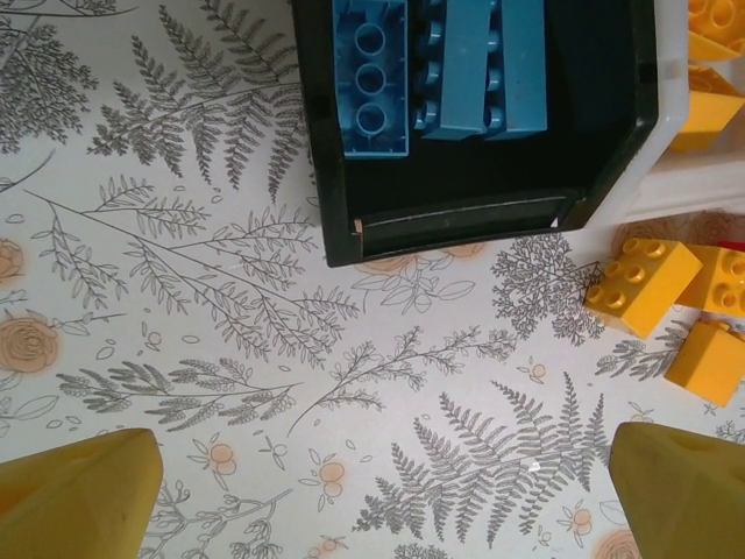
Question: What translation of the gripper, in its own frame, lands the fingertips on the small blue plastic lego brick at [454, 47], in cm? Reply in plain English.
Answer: It's 3.0 centimeters to the right, 7.7 centimeters up and 14.1 centimeters forward.

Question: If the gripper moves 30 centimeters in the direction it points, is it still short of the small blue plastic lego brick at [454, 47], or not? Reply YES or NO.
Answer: NO

